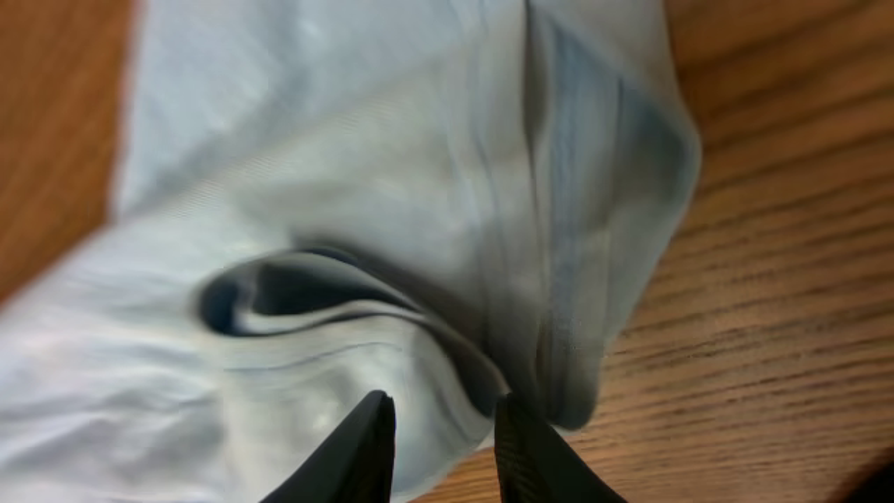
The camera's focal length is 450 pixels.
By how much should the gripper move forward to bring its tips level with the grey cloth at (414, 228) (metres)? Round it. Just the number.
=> 0.04
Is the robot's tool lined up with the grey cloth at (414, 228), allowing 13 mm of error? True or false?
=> false
